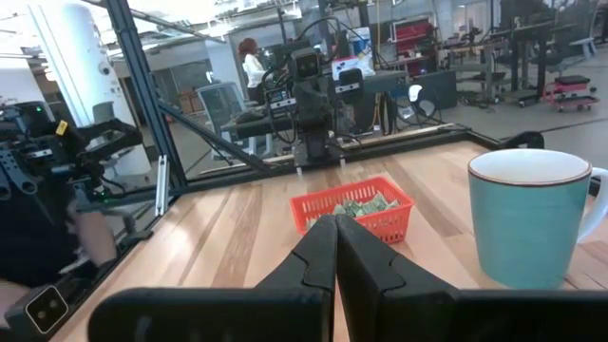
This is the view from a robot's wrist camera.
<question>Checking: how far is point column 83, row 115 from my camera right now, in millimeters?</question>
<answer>3533 mm or so.</answer>
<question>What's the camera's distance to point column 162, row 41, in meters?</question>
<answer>Its depth is about 4.062 m.</answer>
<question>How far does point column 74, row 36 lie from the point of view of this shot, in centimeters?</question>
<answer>The depth is 332.1 cm.</answer>
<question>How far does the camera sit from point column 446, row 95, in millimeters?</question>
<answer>Maybe 3983 mm.</answer>
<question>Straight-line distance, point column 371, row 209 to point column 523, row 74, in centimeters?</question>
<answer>I get 448.3 cm.</answer>
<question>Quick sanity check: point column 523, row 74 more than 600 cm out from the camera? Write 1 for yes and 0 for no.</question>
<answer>0</answer>
